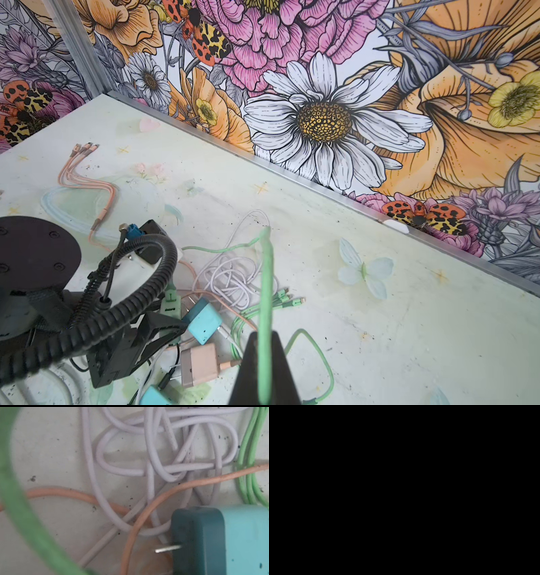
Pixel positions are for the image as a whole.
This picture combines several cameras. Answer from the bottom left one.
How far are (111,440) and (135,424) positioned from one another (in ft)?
0.056

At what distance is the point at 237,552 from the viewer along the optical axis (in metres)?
0.096

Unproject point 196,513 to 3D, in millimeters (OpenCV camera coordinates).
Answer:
(27, 9, 96)

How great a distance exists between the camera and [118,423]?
131mm

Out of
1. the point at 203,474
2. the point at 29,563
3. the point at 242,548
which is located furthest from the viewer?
the point at 203,474

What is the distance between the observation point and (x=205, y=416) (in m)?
0.141

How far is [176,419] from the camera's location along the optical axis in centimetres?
14.3

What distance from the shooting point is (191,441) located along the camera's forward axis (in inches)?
5.48

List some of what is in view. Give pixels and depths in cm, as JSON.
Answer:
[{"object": "teal charger", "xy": [235, 551], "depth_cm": 9.6}]

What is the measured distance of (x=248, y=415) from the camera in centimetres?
15.4

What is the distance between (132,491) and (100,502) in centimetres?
1.9

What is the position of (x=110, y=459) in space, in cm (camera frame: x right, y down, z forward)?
(-1.2, -1.7, 13.4)

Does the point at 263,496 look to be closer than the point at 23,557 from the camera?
No

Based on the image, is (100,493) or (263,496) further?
(263,496)

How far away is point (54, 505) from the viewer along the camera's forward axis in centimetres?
12.7

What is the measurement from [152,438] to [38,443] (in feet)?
0.205

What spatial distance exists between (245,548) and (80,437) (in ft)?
0.334

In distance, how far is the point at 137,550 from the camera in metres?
0.128
